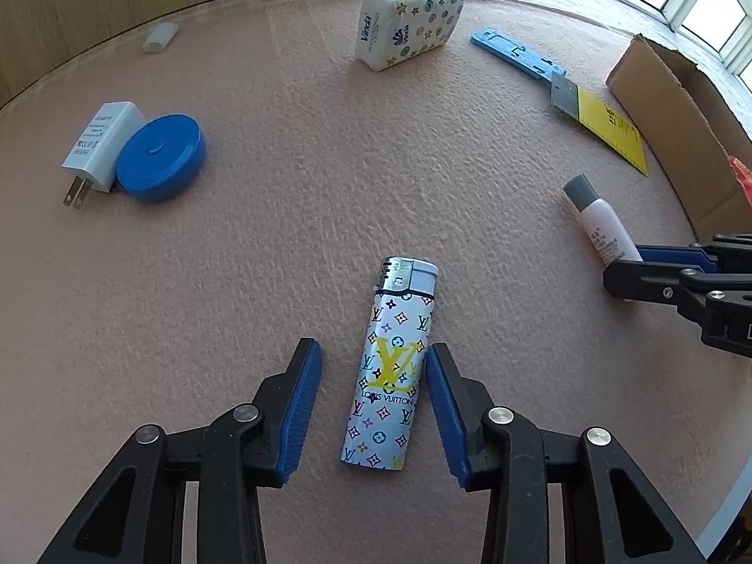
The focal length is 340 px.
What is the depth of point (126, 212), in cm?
13.8
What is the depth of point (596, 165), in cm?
18.1
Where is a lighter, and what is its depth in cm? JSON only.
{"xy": [388, 385], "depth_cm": 11.1}
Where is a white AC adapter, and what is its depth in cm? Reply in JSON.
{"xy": [91, 159], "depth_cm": 12.0}
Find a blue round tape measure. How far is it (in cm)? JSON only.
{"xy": [162, 159], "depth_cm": 13.3}
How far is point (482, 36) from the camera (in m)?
0.214
